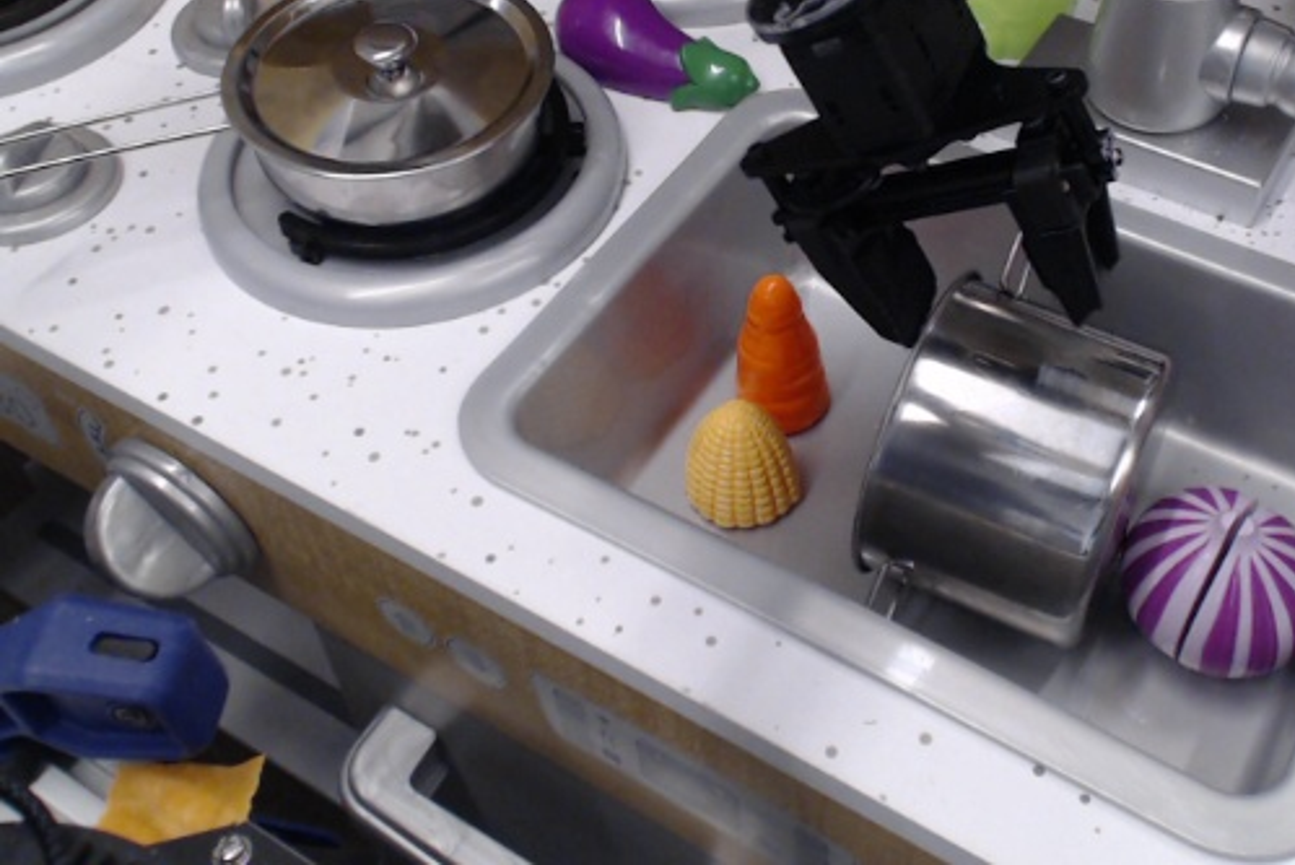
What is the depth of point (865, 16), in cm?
37.3
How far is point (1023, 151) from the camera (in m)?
0.390
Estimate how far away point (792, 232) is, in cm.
44.0
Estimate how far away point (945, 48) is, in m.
0.402
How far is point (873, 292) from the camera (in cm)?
43.2
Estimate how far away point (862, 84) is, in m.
0.386
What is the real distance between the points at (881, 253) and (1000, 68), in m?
0.067
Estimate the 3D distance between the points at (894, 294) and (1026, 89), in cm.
8.1
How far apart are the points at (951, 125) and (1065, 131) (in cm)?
2.9
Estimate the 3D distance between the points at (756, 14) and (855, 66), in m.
0.027
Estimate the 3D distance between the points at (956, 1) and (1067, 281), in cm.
7.8
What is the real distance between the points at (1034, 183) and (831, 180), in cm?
6.7
